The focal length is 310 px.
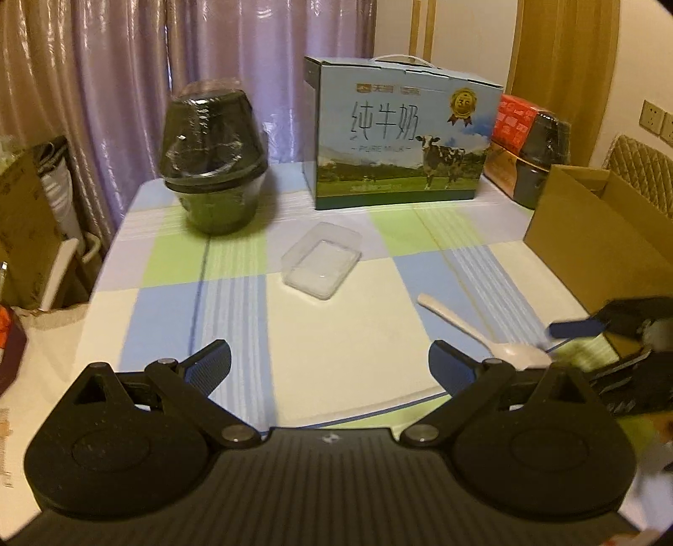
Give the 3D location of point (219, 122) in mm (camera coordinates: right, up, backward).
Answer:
(-107, 141, -263)

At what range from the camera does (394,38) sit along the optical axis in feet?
2.779

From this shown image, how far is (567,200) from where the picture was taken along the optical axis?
29.6 centimetres

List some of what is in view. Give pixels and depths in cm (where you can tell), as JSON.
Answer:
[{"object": "open cardboard box", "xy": [589, 227], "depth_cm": 27.0}, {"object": "blue milk carton", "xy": [400, 135], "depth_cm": 35.9}, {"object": "clear plastic box", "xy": [322, 267]}]

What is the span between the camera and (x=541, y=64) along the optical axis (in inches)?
18.45

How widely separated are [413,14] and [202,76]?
2.442 ft

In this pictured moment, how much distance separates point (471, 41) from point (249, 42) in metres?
0.776

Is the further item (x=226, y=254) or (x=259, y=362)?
(x=226, y=254)

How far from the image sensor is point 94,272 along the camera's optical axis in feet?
3.336

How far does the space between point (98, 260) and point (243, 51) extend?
1.017m

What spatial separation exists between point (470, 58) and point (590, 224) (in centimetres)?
56.0

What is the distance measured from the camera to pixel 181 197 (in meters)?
0.304

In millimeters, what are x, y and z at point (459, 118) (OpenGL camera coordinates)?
(170, 201, -357)

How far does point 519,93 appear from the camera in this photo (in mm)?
514

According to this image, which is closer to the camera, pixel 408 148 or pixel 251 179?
pixel 251 179

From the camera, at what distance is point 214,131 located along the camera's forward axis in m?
0.264

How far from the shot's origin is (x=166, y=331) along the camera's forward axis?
0.829ft

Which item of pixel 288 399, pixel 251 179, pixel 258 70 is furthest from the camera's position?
pixel 258 70
